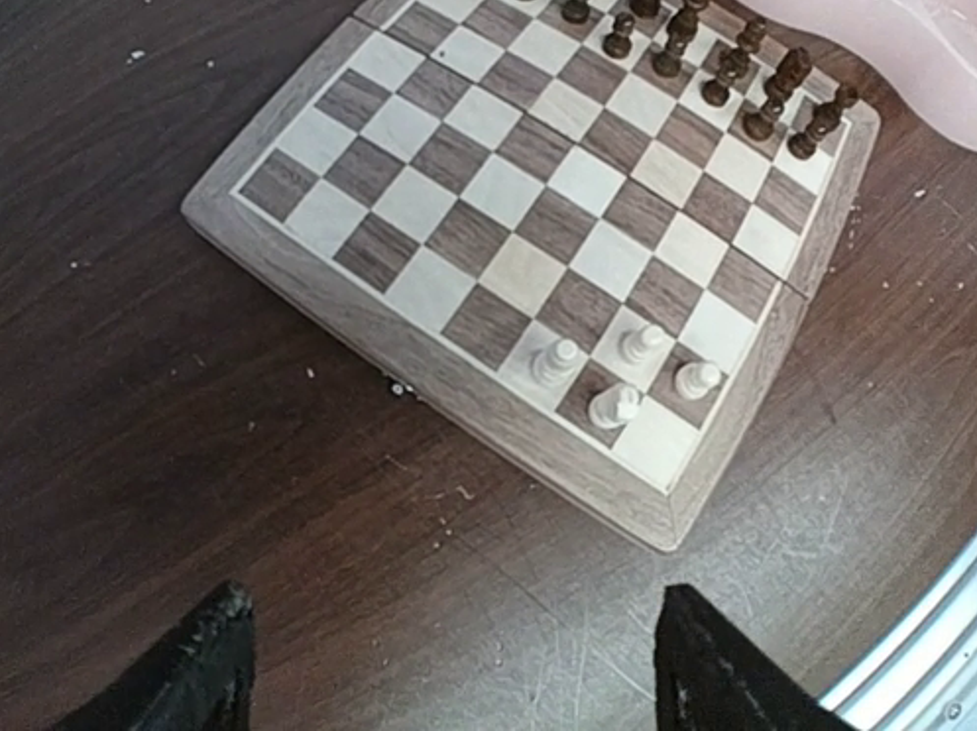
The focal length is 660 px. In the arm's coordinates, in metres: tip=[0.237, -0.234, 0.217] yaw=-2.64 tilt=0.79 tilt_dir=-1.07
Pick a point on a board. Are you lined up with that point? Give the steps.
Board: pixel (468, 189)
Spot straight below the gripper: (455, 554)
Gap right in the picture ≈ 0.006 m
Gap up in the picture ≈ 0.169 m
Picture right, in the arm's axes = (cos(yaw), sin(yaw)) = (cos(-2.64), sin(-2.64)) = (-0.877, -0.481)
Picture up, in the arm's axes = (-sin(yaw), cos(yaw)) = (0.481, -0.877)
Move = gap right * picture right + gap up * picture up = 0.006 * (-0.877, -0.481) + 0.169 * (0.481, -0.877) = (0.076, -0.151) m
Target = tip + move = (0.237, -0.234) + (0.076, -0.151) = (0.313, -0.385) m
Length of the move = sqrt(0.076^2 + (-0.151)^2) = 0.169 m
Lined up (within 0.02 m)? 0.169 >= 0.02, so no
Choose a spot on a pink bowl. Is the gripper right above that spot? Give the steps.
Pink bowl: pixel (907, 2)
Spot straight below the gripper: (455, 554)
Gap right in the picture ≈ 0.294 m
Gap up in the picture ≈ 0.305 m
Picture right, in the arm's axes = (cos(yaw), sin(yaw)) = (cos(-2.64), sin(-2.64)) = (-0.877, -0.481)
Picture up, in the arm's axes = (-sin(yaw), cos(yaw)) = (0.481, -0.877)
Move = gap right * picture right + gap up * picture up = 0.294 * (-0.877, -0.481) + 0.305 * (0.481, -0.877) = (-0.111, -0.409) m
Target = tip + move = (0.237, -0.234) + (-0.111, -0.409) = (0.126, -0.643) m
Length of the move = sqrt((-0.111)^2 + (-0.409)^2) = 0.424 m
Lined up (within 0.02 m)? 0.424 >= 0.02, so no
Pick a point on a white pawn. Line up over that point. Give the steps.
White pawn: pixel (696, 378)
Spot straight below the gripper: (455, 554)
Gap right in the picture ≈ 0.104 m
Gap up in the picture ≈ 0.073 m
Picture right, in the arm's axes = (cos(yaw), sin(yaw)) = (cos(-2.64), sin(-2.64)) = (-0.877, -0.481)
Picture up, in the arm's axes = (-sin(yaw), cos(yaw)) = (0.481, -0.877)
Move = gap right * picture right + gap up * picture up = 0.104 * (-0.877, -0.481) + 0.073 * (0.481, -0.877) = (-0.056, -0.114) m
Target = tip + move = (0.237, -0.234) + (-0.056, -0.114) = (0.181, -0.348) m
Length of the move = sqrt((-0.056)^2 + (-0.114)^2) = 0.127 m
Lined up to begin with (within 0.02 m)? 0.127 >= 0.02, so no
